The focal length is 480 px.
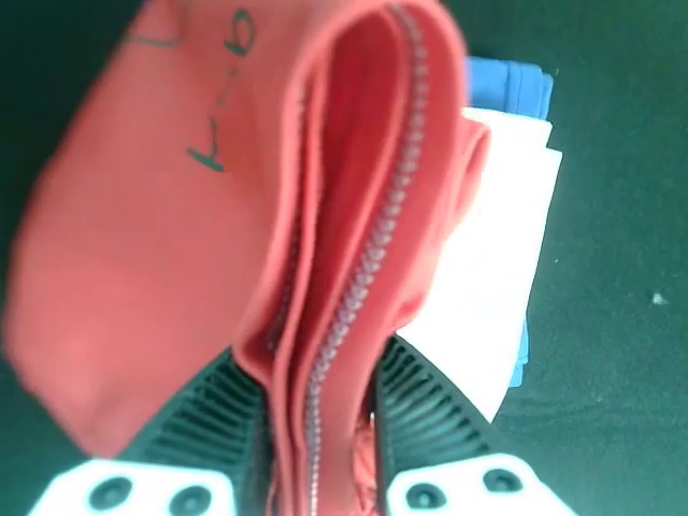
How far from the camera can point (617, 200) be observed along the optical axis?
288 millimetres

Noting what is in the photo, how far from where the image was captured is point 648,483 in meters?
0.293

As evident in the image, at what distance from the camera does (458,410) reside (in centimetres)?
9.4

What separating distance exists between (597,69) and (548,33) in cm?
3.7

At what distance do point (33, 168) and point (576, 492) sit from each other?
32.5 cm

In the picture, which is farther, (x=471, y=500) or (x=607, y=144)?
(x=607, y=144)

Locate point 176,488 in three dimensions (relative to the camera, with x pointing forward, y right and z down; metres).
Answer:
(0.074, -0.027, 0.035)

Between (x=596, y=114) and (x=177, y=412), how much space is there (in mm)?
284

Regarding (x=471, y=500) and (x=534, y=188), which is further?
(x=534, y=188)

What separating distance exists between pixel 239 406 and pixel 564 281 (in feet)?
0.758

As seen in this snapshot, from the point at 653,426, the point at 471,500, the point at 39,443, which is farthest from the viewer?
the point at 653,426

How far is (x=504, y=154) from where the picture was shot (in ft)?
0.703

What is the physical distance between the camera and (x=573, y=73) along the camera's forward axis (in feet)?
0.924

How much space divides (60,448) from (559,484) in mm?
257

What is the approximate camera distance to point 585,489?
0.281 meters

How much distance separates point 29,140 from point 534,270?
0.257 m

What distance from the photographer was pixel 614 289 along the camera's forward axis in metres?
0.286

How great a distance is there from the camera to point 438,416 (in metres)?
0.093

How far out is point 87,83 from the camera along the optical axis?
21.6cm

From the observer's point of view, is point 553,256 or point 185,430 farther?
point 553,256

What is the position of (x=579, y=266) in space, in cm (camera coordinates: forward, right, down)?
(28.0, 13.0, 0.4)

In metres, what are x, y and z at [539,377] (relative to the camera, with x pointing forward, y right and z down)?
(0.273, 0.104, 0.067)

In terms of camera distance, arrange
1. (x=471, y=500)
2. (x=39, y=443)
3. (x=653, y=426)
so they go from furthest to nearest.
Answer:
(x=653, y=426)
(x=39, y=443)
(x=471, y=500)
